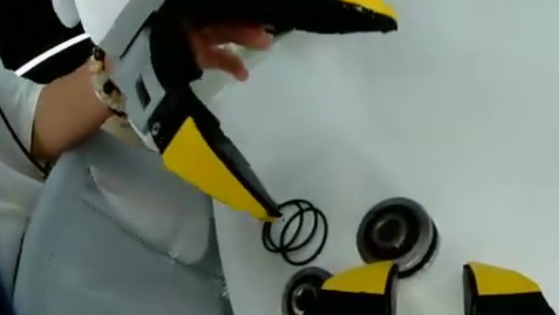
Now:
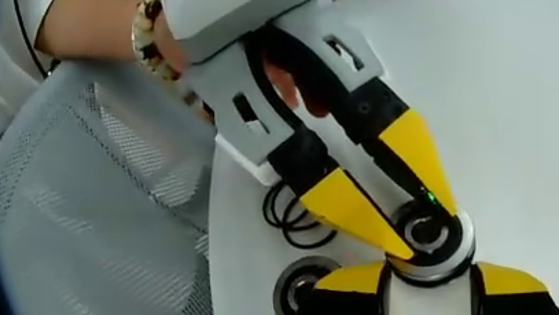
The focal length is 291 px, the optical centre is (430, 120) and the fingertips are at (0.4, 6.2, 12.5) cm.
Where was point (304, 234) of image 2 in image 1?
[299, 252]
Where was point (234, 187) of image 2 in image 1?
[236, 231]
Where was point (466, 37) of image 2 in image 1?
[412, 38]
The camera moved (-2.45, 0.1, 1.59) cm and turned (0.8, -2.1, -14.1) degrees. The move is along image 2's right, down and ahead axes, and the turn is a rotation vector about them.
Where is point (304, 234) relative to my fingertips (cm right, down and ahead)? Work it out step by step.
Match in image 1: (299, 252)
Lens distortion: too large to triangulate
Estimated depth ≈ 14.8 cm
Right of the camera ≈ -7.3 cm
Down from the camera ≈ 6.6 cm
Offset = (right, down, depth) - fingertips = (-7.3, 6.6, 14.8) - (0.4, 6.2, 12.5) = (-7.7, 0.4, 2.3) cm
If I closed now, would that point be between the fingertips? no
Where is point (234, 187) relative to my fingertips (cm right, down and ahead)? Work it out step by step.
Match in image 1: (236, 231)
Lens distortion: too large to triangulate
Estimated depth ≈ 18.1 cm
Right of the camera ≈ -15.0 cm
Down from the camera ≈ 5.1 cm
Offset = (right, down, depth) - fingertips = (-15.0, 5.1, 18.1) - (0.4, 6.2, 12.5) = (-15.4, -1.1, 5.6) cm
If I closed now, would that point be between the fingertips? no
